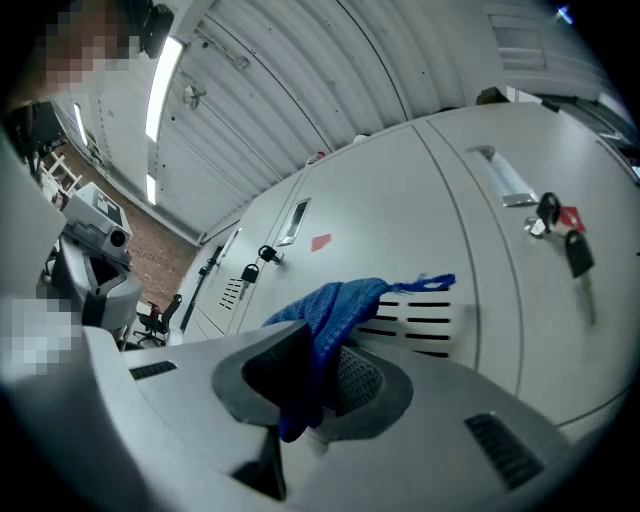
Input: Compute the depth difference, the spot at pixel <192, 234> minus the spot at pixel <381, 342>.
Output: 3.45 m
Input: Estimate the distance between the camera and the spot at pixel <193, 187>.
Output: 2.08 m
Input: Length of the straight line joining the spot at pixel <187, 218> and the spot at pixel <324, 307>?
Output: 4.66 m
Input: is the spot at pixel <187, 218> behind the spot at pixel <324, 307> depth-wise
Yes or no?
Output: yes
